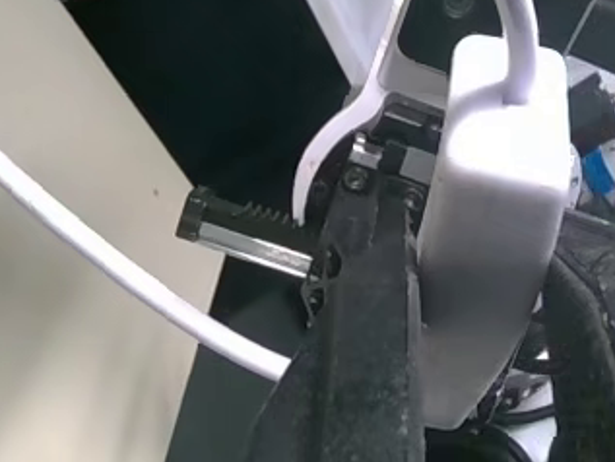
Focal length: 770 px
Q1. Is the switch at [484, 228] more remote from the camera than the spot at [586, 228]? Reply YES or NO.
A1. NO

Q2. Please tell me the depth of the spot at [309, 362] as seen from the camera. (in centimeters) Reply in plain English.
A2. From the lens, the spot at [309, 362] is about 7.2 centimeters away.

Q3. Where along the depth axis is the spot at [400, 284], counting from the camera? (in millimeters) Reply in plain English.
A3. The spot at [400, 284] lies at roughly 76 millimeters from the camera.

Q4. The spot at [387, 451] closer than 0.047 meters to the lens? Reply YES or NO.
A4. NO

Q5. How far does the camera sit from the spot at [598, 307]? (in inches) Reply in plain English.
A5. The camera sees the spot at [598, 307] at a depth of 2.8 inches.

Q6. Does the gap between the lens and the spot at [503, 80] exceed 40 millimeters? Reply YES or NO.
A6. YES

